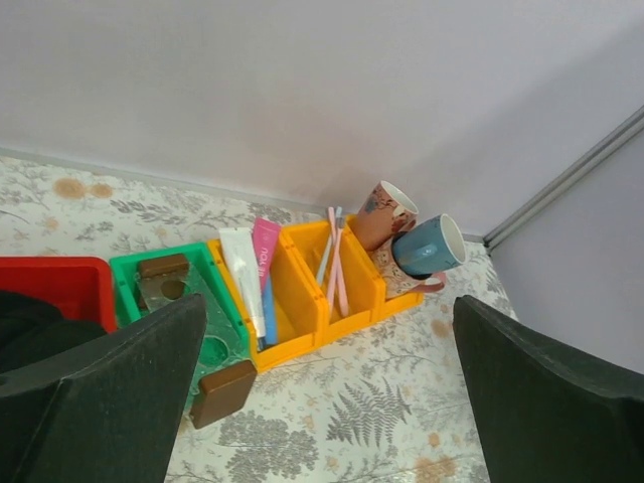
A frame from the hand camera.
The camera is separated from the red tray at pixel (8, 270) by 45.5 centimetres.
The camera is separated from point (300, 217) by 81.2 centimetres.
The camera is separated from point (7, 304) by 44.7 centimetres.
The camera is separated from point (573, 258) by 91.5 centimetres.
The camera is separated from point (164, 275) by 52.8 centimetres.
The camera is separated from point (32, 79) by 54.9 centimetres.
